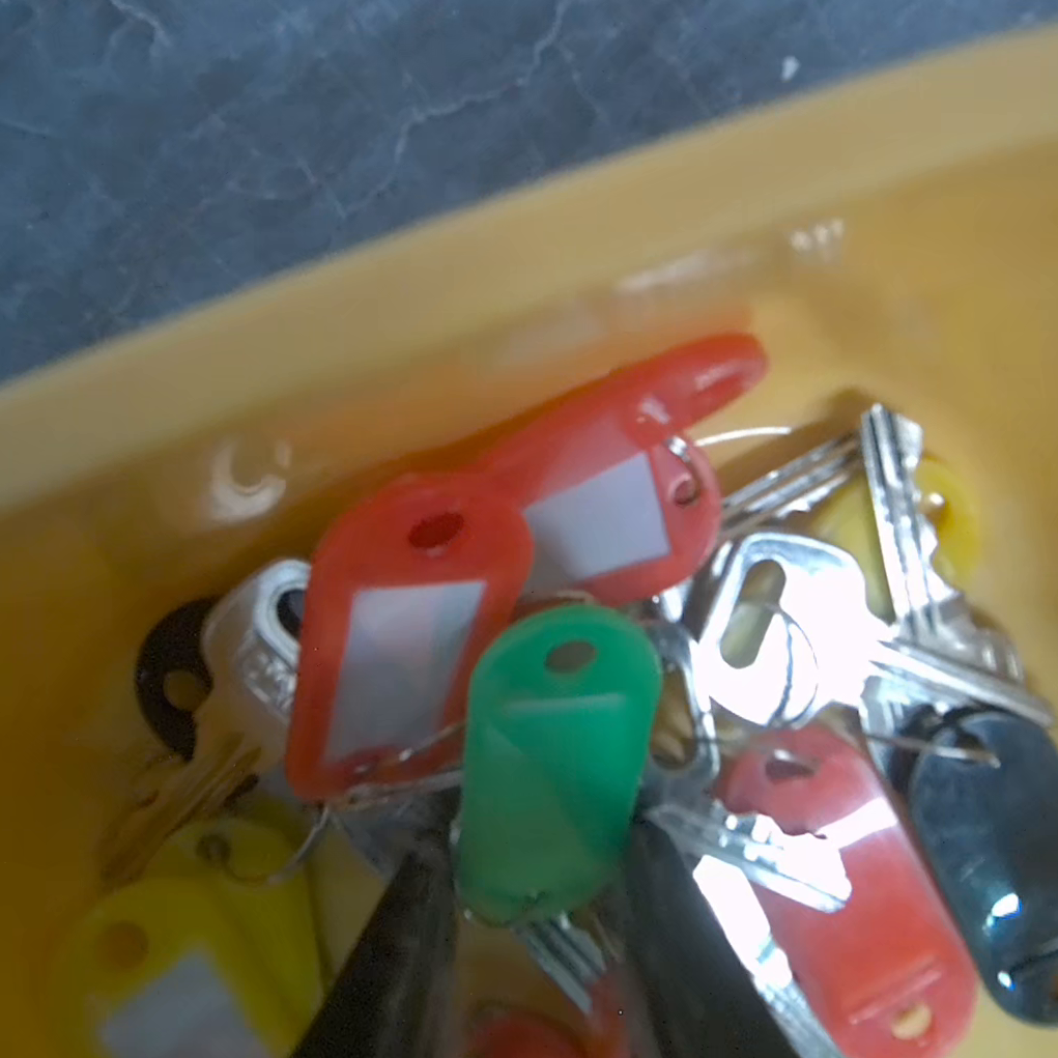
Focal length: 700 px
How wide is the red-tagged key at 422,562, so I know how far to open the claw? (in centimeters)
The red-tagged key at 422,562: about 2.1 centimeters.
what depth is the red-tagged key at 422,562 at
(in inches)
Depth: 3.1 inches.
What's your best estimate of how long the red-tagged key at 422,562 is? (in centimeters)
It comes to about 4.1 centimeters.
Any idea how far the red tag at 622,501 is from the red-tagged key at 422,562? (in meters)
About 0.025 meters apart.
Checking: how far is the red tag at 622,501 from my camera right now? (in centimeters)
About 8.5 centimeters.
